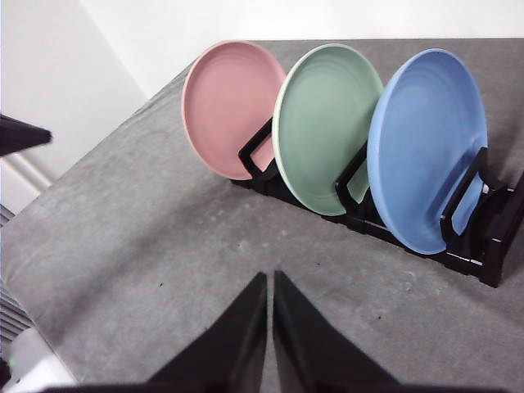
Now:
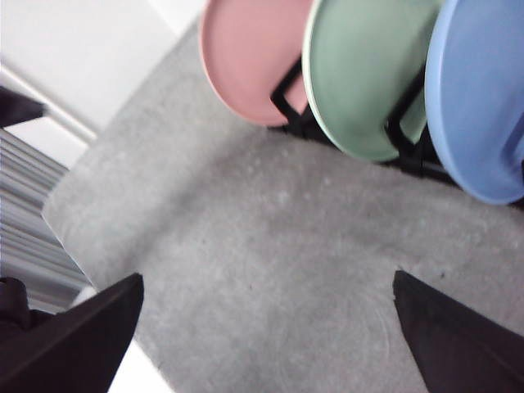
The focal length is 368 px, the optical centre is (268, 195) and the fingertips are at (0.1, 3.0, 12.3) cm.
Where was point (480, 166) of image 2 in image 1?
[410, 222]
